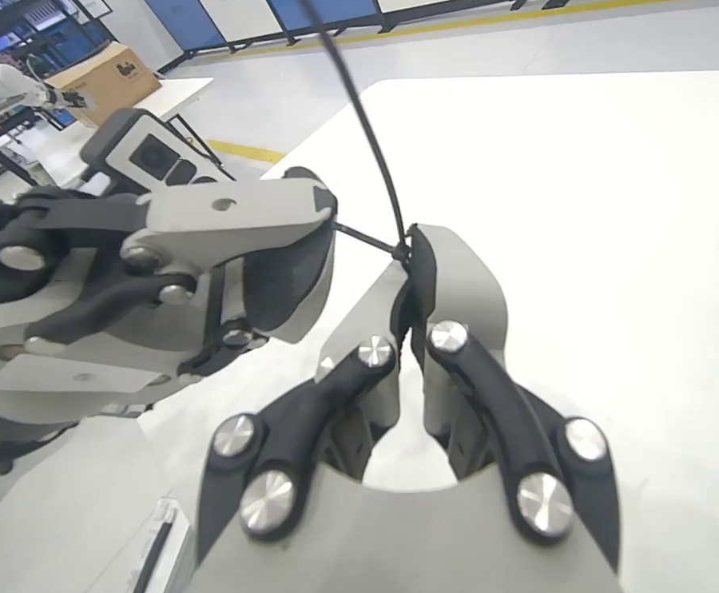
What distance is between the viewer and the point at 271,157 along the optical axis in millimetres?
2164

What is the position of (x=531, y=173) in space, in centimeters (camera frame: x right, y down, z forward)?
(17.4, -12.5, 32.0)

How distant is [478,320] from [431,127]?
434mm

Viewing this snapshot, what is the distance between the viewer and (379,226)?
1.257 feet

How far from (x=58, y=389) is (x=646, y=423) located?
26.7 centimetres

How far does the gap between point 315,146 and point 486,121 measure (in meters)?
0.275

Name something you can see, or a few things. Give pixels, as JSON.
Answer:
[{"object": "zip tie", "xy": [355, 100]}]

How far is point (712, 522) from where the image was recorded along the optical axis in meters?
0.152

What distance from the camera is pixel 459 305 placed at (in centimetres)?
9.1

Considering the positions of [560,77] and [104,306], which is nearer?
[104,306]

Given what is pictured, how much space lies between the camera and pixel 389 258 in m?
0.349

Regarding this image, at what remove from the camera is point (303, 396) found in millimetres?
81

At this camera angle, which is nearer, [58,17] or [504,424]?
[504,424]

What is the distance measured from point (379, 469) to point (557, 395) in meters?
0.126

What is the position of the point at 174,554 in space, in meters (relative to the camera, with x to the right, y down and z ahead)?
(-0.420, 0.610, 1.086)

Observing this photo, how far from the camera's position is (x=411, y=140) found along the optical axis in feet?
1.475

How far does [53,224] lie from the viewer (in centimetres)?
11.4

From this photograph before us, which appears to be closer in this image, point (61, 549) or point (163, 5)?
point (61, 549)
